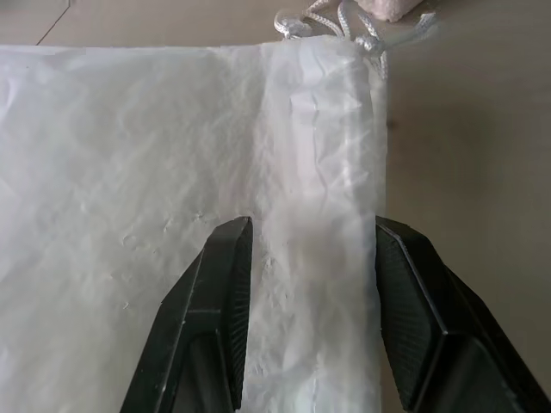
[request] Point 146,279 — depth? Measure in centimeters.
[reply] approx. 9.6 cm
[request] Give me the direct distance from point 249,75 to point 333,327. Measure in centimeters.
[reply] approx. 10.2 cm
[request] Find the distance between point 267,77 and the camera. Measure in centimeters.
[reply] approx. 13.4 cm
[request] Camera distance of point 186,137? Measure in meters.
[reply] approx. 0.119 m
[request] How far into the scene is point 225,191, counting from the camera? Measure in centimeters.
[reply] approx. 11.5 cm
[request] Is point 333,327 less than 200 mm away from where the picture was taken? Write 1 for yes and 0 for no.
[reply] 1
